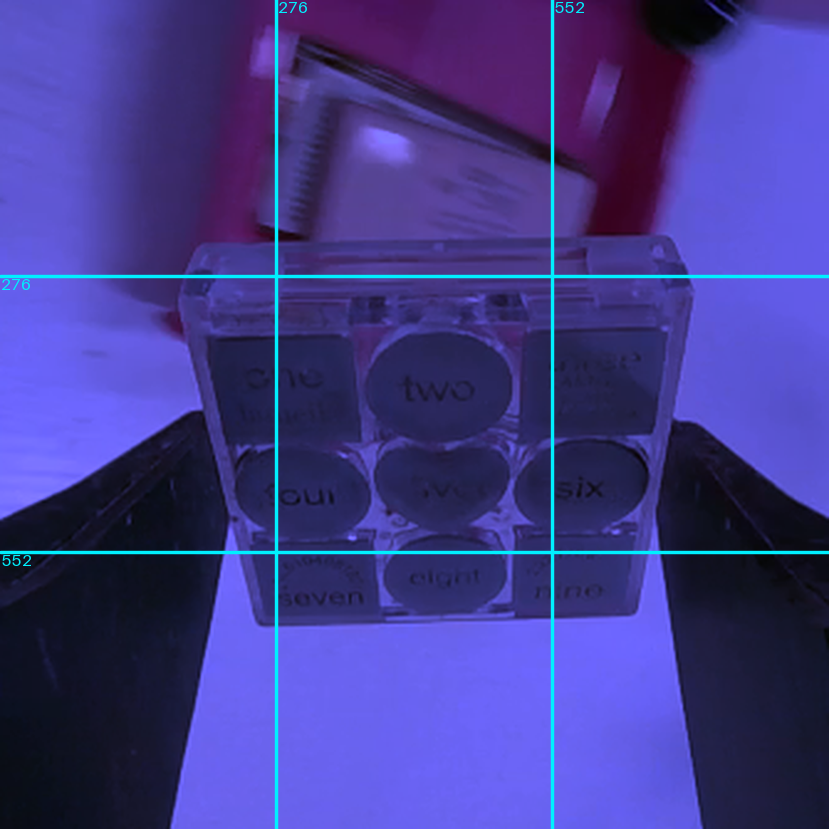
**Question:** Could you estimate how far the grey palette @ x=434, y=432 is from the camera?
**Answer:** 0.127 metres

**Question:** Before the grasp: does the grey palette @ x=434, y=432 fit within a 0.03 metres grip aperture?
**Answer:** nope

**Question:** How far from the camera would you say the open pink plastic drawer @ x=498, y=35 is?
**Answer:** 0.310 metres

